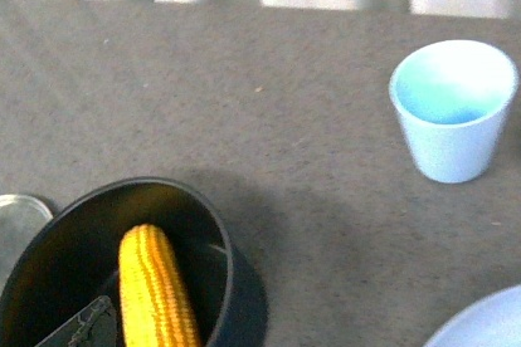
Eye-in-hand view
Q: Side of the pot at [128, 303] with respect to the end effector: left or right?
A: left
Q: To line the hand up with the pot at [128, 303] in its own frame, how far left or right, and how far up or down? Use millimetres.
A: left by 113, down by 169
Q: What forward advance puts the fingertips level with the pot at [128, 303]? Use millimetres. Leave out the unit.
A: 188
